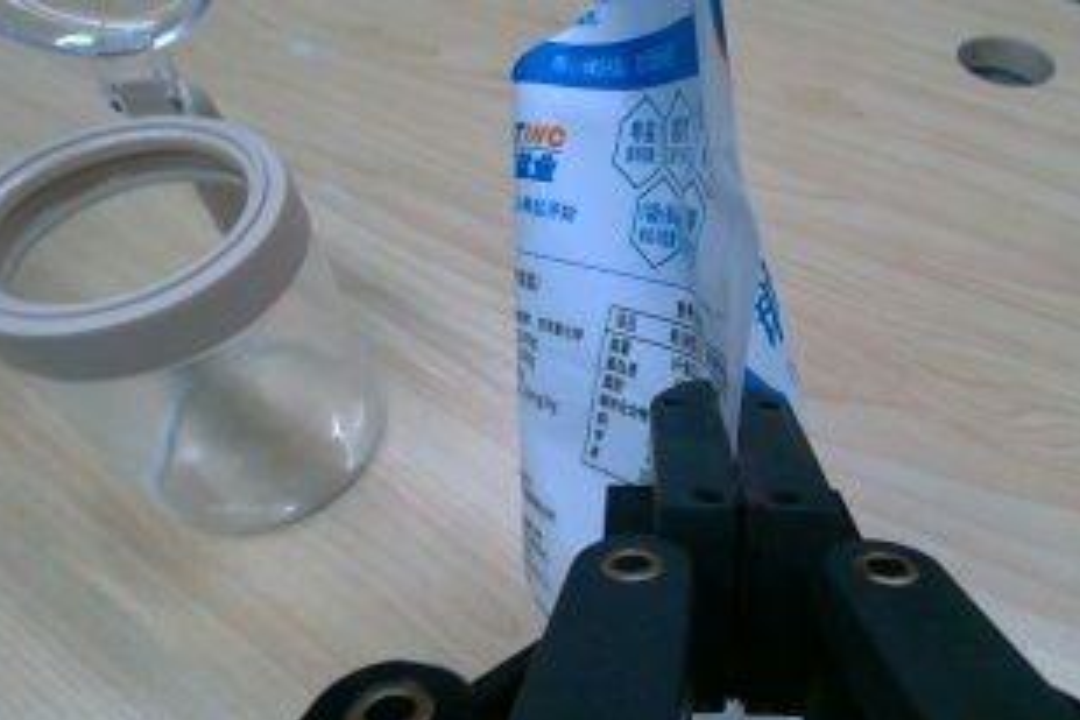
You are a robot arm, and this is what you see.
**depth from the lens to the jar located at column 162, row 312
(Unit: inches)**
That's 6.4 inches.

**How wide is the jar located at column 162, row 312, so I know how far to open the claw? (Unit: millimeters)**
Something like 78 millimeters.

